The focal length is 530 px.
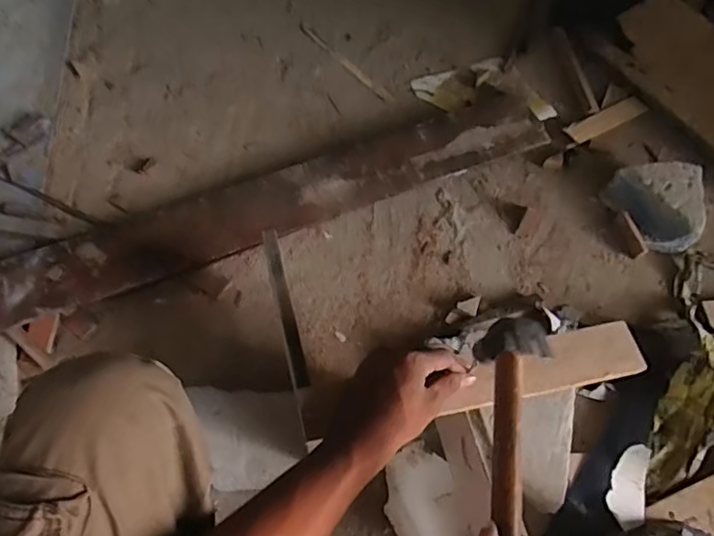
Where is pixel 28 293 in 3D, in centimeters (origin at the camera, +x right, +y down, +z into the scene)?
(-48.0, 3.8, 74.3)

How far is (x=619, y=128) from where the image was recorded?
0.988 metres

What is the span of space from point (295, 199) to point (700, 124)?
2.329 ft

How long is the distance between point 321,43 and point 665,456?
35.92 inches

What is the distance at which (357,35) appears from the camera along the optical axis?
3.593 feet

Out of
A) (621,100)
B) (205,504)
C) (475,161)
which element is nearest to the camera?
(205,504)

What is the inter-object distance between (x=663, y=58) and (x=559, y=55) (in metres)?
0.175

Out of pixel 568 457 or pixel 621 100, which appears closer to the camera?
pixel 568 457

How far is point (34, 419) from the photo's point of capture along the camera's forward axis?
319 mm

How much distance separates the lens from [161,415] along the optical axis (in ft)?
1.114

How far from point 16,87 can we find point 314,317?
756 mm

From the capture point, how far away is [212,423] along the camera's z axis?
0.645m

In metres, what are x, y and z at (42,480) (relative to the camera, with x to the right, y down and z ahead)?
(-0.183, 0.123, 0.295)

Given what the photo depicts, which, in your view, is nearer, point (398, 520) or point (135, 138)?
point (398, 520)

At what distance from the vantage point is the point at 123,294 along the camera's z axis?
2.537 ft

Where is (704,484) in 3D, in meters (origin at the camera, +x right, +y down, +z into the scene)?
(0.428, 0.269, 0.704)

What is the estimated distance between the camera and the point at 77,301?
74.6 centimetres

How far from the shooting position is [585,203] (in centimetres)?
92.6

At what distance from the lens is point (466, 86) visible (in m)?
1.027

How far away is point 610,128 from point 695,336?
1.325 ft

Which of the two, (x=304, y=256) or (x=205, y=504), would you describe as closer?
(x=205, y=504)

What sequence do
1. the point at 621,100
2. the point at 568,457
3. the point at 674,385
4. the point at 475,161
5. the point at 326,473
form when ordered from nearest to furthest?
1. the point at 326,473
2. the point at 568,457
3. the point at 674,385
4. the point at 475,161
5. the point at 621,100

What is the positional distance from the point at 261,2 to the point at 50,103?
0.491 metres
